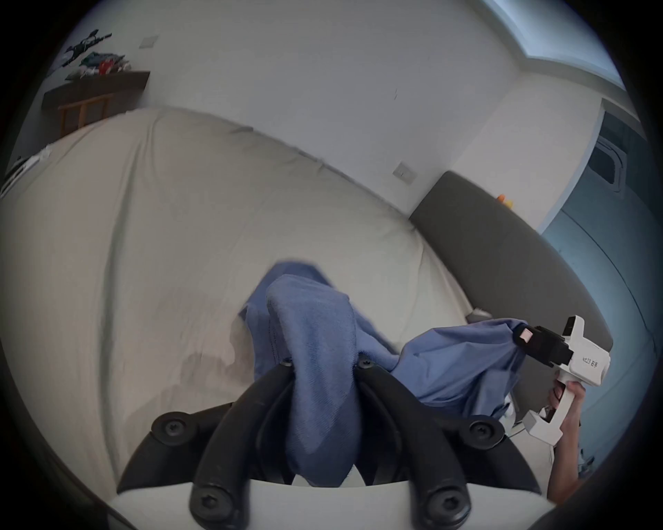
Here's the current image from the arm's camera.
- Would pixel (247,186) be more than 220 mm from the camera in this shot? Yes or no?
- Yes.
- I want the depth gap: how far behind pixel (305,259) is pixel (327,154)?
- Approximately 718 mm.
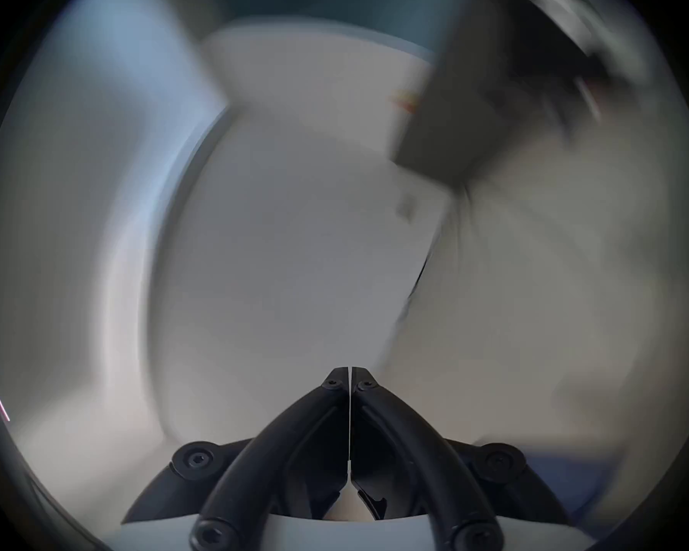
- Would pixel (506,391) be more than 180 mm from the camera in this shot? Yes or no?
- Yes.
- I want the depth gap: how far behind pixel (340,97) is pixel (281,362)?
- Approximately 489 mm.
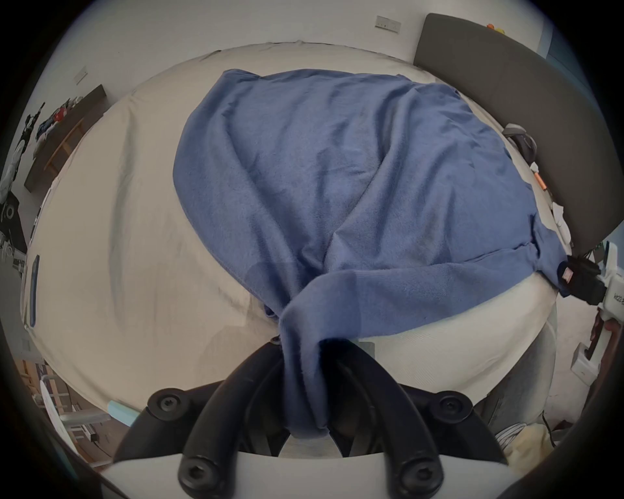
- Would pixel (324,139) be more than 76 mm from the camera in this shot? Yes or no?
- Yes.
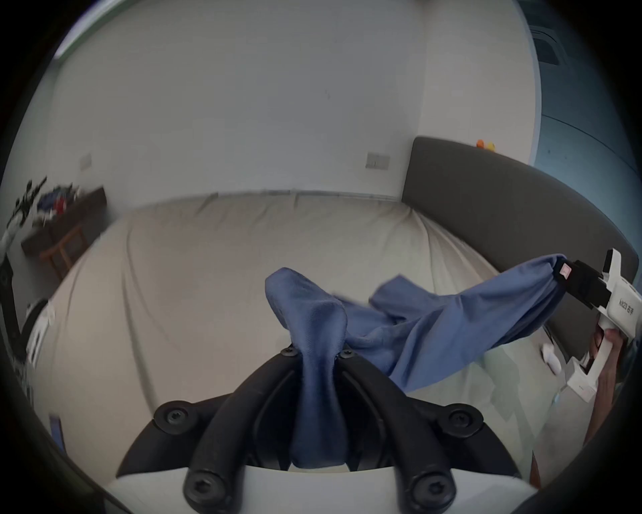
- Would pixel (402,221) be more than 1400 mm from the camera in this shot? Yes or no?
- No.
